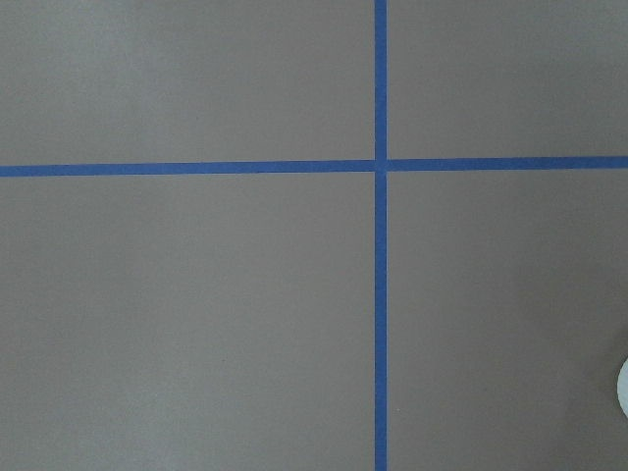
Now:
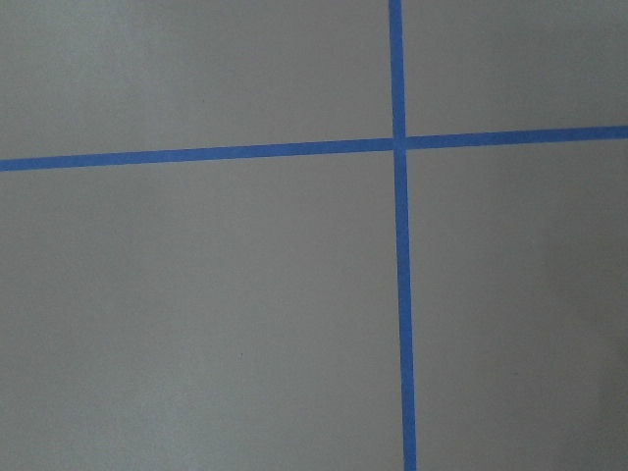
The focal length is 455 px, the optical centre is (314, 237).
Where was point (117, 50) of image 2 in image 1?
[117, 67]
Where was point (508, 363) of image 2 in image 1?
[477, 378]
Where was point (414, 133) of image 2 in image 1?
[394, 156]
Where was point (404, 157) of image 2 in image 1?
[385, 178]
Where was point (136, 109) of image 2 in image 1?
[133, 123]
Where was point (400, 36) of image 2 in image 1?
[385, 65]
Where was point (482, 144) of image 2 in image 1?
[458, 169]
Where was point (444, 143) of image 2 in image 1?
[422, 167]
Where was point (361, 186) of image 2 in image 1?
[343, 204]
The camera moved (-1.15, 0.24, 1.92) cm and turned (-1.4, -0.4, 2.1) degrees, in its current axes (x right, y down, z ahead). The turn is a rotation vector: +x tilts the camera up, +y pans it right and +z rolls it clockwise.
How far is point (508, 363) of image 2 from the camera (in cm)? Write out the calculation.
Same point in image 1: (477, 378)
Lens distortion: small
With the camera's turn undone = (477, 378) rotated by (1.4, 0.4, -2.1) degrees = (484, 360)
Parallax in x = 484 - 508 = -24 px
Pixels from centre = 484 - 314 = 170 px
Depth = (focal length · move right - pixels from centre · move ahead) / parallax = (455 · (-1.15) - 170 · 1.92) / (-24) = (-523.25 - 326.4) / (-24) = -849.65 / (-24) = 35.4 cm
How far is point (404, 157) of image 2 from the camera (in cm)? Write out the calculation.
Same point in image 1: (385, 178)
Lens distortion: small
With the camera's turn undone = (385, 178) rotated by (1.4, 0.4, -2.1) degrees = (386, 164)
Parallax in x = 386 - 404 = -18 px
Pixels from centre = 386 - 314 = 72 px
Depth = (focal length · move right - pixels from centre · move ahead) / parallax = (455 · (-1.15) - 72 · 1.92) / (-18) = (-523.25 - 138.24) / (-18) = -661.49 / (-18) = 36.7 cm
